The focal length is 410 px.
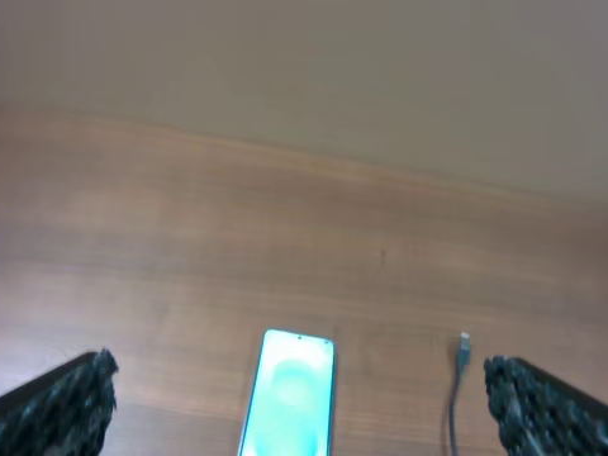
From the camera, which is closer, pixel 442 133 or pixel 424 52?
pixel 424 52

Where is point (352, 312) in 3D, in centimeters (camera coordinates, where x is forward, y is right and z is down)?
(42.6, 5.1, 8.7)

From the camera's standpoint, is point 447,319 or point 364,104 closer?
point 447,319

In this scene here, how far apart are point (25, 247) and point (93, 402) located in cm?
40.6

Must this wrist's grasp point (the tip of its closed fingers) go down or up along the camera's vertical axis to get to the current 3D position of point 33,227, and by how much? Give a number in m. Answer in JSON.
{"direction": "up", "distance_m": 0.035}

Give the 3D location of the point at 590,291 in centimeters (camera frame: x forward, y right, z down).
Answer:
(49.7, 35.4, 7.9)

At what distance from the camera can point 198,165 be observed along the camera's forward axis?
545 mm

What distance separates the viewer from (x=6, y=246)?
1.364 feet

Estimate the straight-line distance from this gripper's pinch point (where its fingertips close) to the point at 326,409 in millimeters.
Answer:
279

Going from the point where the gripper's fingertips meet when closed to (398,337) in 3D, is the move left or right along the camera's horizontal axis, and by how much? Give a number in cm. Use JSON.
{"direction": "right", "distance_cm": 9.5}

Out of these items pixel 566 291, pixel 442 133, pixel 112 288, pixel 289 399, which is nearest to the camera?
pixel 289 399

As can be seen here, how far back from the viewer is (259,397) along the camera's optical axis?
346 millimetres

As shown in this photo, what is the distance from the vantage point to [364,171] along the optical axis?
23.30 inches

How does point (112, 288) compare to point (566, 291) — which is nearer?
point (112, 288)

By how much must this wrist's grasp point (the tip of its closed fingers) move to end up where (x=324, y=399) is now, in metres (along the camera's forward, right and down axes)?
(0.257, 0.018, 0.114)

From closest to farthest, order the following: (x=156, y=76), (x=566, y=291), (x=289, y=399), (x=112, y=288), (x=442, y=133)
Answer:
(x=289, y=399)
(x=112, y=288)
(x=566, y=291)
(x=156, y=76)
(x=442, y=133)

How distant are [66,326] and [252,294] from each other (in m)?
0.171

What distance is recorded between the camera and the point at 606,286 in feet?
1.669

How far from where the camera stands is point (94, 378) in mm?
89

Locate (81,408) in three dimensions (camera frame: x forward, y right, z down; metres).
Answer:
(0.084, -0.046, 0.037)

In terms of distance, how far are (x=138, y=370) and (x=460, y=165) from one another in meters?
0.503

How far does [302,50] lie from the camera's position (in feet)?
1.636

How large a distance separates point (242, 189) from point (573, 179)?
19.49 inches

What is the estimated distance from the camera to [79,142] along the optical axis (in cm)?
54.0

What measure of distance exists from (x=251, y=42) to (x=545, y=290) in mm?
464

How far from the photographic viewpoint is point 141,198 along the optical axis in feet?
1.607

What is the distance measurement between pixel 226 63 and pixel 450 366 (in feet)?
1.426
